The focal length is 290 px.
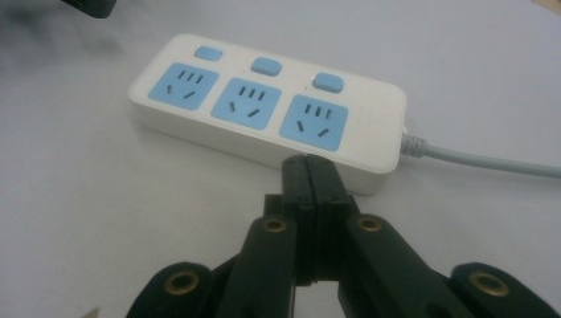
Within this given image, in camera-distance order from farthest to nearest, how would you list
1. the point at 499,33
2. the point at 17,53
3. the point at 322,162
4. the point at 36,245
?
the point at 499,33, the point at 17,53, the point at 36,245, the point at 322,162

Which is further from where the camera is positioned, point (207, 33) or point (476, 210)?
point (207, 33)

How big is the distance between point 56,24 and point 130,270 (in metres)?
0.23

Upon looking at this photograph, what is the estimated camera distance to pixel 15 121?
19.4 centimetres

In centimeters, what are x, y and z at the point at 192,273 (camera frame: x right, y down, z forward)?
(-1.8, 2.4, 5.9)

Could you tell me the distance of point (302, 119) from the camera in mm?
167

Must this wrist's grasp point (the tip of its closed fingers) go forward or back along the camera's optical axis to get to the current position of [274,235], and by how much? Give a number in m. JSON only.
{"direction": "back", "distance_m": 0.044}

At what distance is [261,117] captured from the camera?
16.7cm

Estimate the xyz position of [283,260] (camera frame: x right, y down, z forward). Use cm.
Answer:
(0.1, 2.1, 6.0)

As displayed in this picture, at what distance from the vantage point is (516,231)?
0.17 metres

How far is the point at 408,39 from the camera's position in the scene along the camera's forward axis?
25.3cm

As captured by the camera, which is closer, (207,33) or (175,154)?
(175,154)

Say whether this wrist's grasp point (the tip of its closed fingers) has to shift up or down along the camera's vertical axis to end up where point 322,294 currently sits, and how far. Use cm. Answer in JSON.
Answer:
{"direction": "down", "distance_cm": 6.1}

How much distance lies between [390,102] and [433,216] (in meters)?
0.07

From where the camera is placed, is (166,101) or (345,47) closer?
(166,101)

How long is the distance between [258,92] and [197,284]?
0.449 feet

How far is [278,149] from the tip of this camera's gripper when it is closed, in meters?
0.05

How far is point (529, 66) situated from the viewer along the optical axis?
240 millimetres

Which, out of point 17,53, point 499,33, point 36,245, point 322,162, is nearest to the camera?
point 322,162

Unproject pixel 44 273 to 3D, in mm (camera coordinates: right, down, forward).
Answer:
(-121, 59, 147)

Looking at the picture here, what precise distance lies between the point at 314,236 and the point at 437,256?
0.11m

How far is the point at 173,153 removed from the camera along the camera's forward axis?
0.609ft

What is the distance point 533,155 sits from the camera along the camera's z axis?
19.5cm

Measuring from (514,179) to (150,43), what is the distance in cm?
28.8

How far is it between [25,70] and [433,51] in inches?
12.92

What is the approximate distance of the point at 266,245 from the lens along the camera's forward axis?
0.07m

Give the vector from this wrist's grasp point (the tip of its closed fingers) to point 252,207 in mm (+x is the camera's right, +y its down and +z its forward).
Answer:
(-25, 20, 57)
